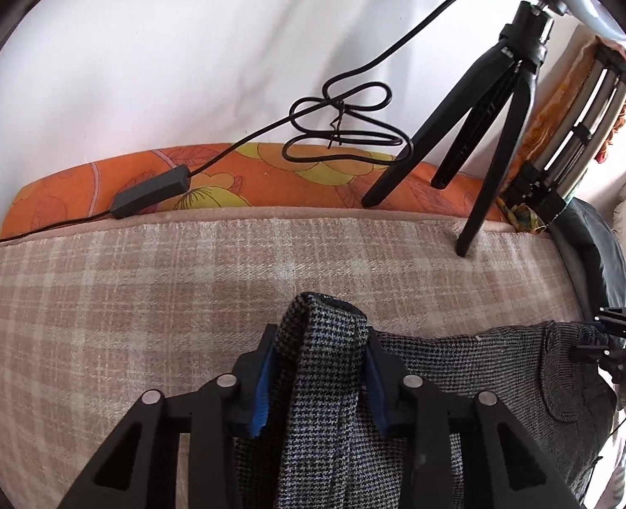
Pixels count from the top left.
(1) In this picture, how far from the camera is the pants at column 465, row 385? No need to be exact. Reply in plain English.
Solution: The pants at column 465, row 385 sits 12 centimeters from the camera.
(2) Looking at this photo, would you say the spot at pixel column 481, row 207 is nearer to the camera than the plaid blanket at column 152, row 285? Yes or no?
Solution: No
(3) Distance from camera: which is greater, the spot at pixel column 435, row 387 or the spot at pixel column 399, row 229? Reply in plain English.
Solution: Out of the spot at pixel column 435, row 387 and the spot at pixel column 399, row 229, the one further from the camera is the spot at pixel column 399, row 229.
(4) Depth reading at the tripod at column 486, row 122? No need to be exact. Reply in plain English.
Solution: Relative to the camera, the tripod at column 486, row 122 sits at a depth of 13 centimeters.
